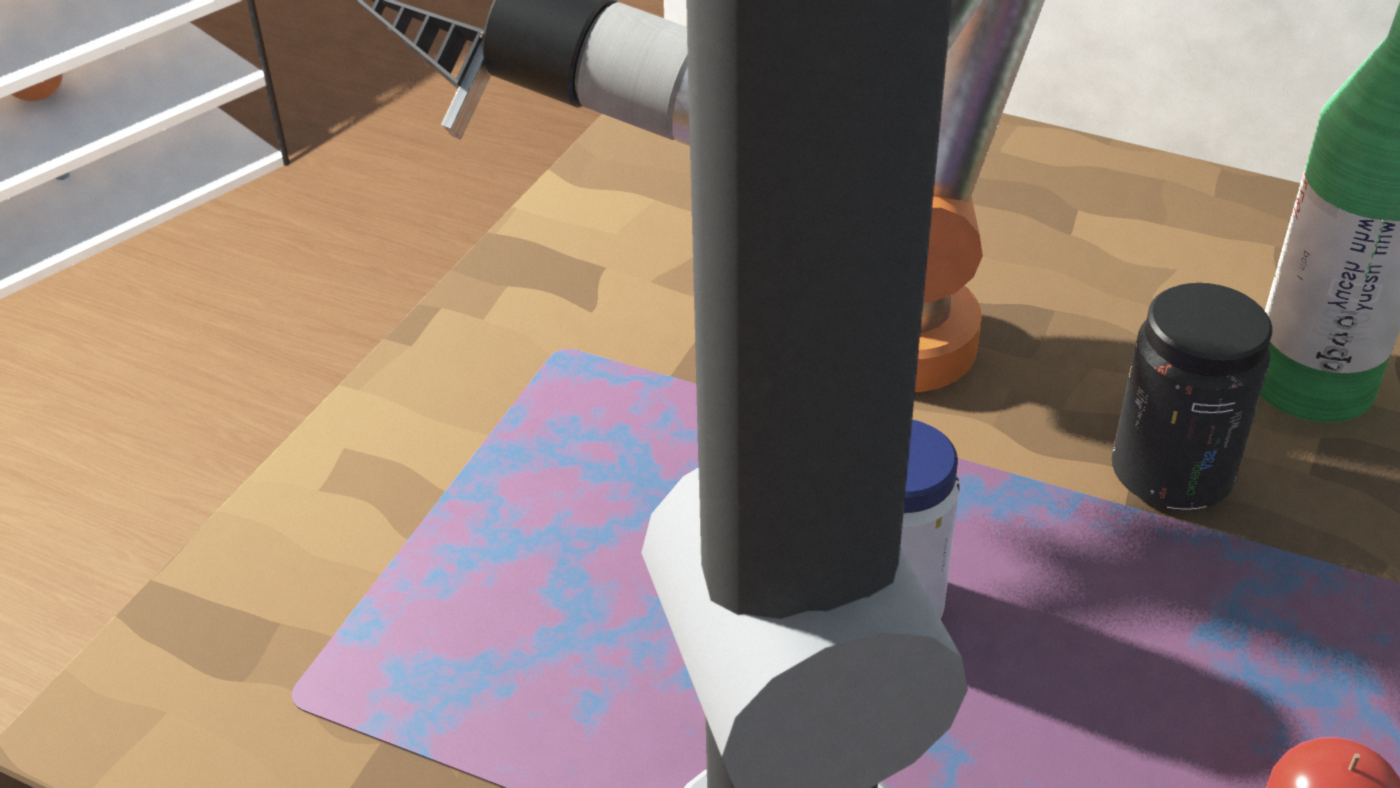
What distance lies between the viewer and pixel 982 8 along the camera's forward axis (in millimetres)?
856

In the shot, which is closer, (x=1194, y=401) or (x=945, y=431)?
(x=1194, y=401)

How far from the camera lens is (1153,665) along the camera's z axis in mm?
852

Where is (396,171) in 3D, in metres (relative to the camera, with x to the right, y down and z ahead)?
(-0.438, -0.321, 2.359)

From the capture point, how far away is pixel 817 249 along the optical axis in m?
0.46

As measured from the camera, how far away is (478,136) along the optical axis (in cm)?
242.3

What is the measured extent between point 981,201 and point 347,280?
1209 mm

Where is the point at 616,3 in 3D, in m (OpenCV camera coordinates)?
(-0.042, -0.197, 0.823)

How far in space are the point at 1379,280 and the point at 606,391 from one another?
0.46 metres

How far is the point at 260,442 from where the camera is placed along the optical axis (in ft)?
6.37

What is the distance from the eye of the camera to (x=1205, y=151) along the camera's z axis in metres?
1.19

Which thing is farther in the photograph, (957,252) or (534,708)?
(957,252)

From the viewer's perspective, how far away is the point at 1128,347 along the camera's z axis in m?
1.04

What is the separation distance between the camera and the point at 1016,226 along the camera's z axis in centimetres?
114.1

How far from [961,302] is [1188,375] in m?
0.19

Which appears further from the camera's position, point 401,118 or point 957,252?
point 401,118

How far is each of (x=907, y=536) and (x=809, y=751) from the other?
0.23m

